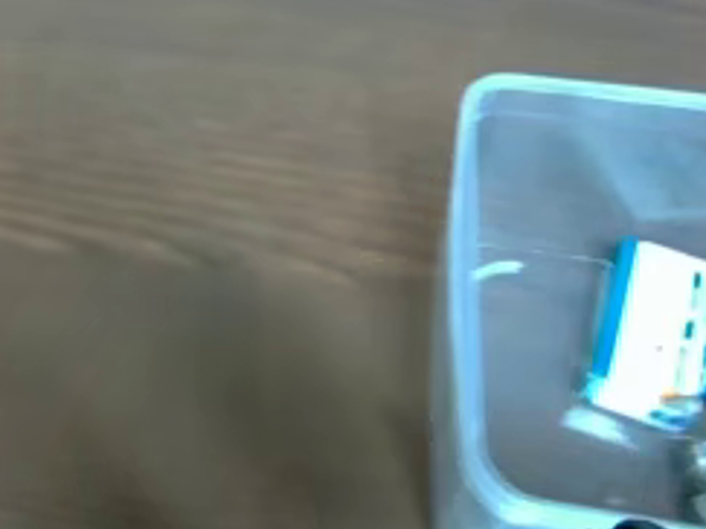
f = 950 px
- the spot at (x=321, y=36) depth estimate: 54.9 centimetres
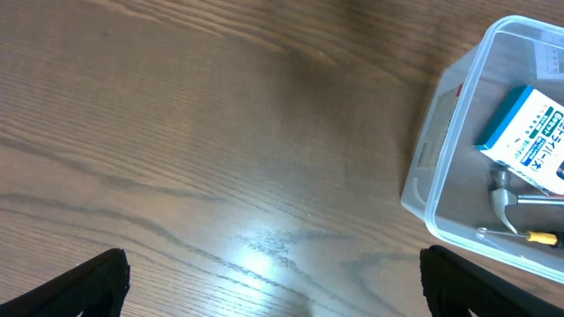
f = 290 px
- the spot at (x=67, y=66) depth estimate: 34.3 centimetres
